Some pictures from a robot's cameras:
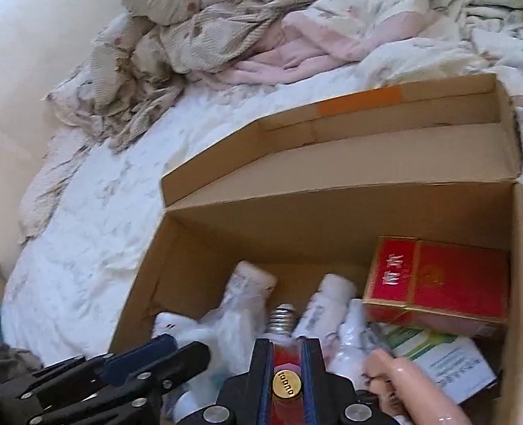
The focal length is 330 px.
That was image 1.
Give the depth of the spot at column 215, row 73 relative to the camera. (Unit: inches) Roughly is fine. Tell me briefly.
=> 29 inches.
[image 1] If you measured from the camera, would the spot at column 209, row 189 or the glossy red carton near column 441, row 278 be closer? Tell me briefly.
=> The glossy red carton near column 441, row 278 is closest.
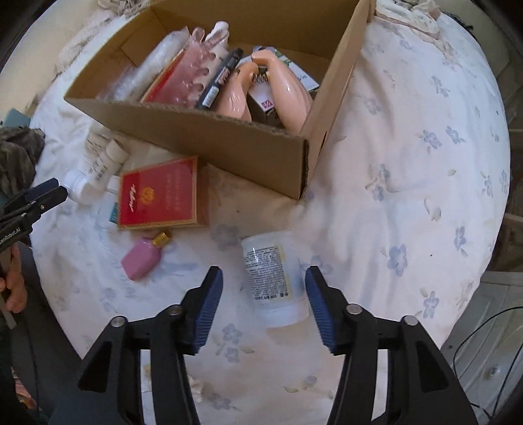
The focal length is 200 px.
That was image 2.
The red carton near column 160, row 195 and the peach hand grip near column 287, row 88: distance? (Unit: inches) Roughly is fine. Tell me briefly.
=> About 5 inches apart.
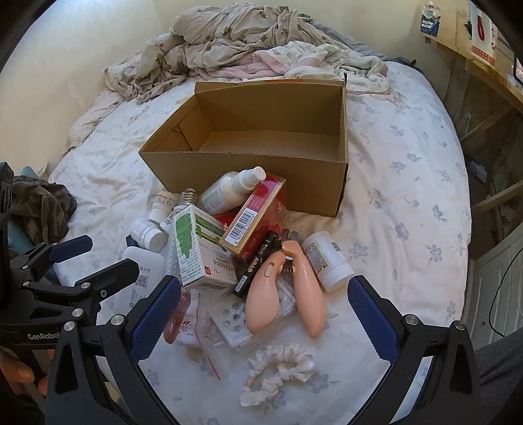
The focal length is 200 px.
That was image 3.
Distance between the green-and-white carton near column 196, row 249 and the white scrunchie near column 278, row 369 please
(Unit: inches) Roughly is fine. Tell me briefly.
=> approx 5 inches
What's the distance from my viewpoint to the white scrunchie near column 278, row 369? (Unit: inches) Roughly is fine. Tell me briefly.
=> Its depth is about 6 inches.
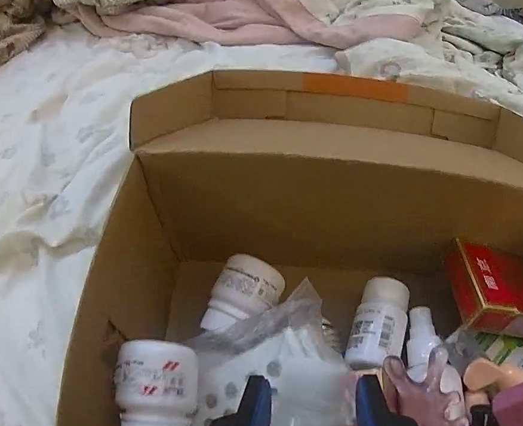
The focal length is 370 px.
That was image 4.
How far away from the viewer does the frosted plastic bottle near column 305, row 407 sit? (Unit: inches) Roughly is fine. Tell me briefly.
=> Close to 6 inches.
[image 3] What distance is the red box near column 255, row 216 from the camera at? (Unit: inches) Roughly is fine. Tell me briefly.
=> Approximately 7 inches.
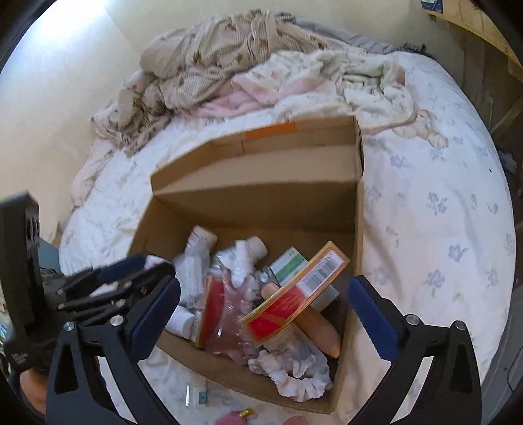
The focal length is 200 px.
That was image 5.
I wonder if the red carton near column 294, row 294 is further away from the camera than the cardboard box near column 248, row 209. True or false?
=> false
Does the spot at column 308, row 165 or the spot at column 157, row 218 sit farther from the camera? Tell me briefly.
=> The spot at column 157, row 218 is farther.
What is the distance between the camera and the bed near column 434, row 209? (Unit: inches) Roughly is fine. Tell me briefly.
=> It's about 7 inches away.
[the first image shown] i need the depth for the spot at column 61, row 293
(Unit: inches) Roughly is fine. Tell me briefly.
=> Roughly 25 inches from the viewpoint.
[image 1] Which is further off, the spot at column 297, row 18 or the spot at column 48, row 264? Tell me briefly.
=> The more distant is the spot at column 48, row 264.
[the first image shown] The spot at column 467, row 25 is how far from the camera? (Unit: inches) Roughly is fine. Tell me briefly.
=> It's 13 inches away.
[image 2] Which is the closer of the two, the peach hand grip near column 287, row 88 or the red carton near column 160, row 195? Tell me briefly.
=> The closer one is the peach hand grip.
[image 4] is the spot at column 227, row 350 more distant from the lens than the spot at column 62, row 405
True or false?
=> true
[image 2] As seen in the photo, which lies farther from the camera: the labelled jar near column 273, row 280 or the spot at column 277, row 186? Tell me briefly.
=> The spot at column 277, row 186 is the farther one.
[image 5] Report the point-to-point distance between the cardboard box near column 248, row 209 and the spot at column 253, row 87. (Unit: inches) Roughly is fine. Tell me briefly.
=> Looks like 15 inches.
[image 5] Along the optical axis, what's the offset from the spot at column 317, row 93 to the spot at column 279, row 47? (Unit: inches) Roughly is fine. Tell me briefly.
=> The gap is 5 inches.
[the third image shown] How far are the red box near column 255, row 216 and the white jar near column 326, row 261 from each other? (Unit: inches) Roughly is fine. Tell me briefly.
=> My estimate is 3 inches.
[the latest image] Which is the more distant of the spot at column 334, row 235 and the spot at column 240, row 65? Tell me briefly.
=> Probably the spot at column 240, row 65.
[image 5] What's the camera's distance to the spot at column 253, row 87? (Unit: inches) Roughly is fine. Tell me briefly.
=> 17 inches, roughly.
